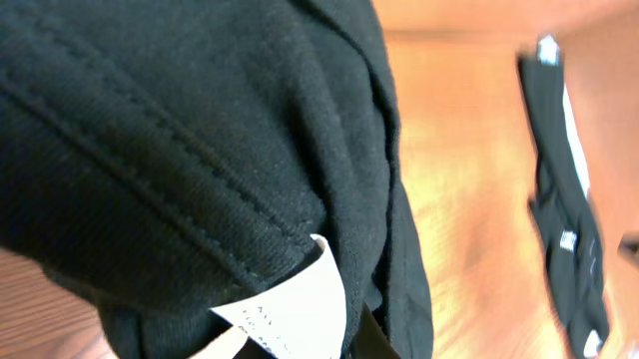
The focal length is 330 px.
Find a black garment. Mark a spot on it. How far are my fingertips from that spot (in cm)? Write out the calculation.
Where the fingertips would meet: at (317, 294), depth ~ 9.5 cm
Black garment: at (560, 207), depth ~ 69.8 cm
Forward = object depth - fingertip depth = 69.8 - 9.5 = 60.3 cm
Right of the fingertips ~ 52.3 cm
Down from the fingertips ~ 2.6 cm
Total distance = sqrt(forward**2 + right**2 + down**2) = sqrt(60.3**2 + 52.3**2 + 2.6**2) = 79.9 cm
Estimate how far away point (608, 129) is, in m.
0.772
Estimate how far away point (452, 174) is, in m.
0.529
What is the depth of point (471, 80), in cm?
59.9
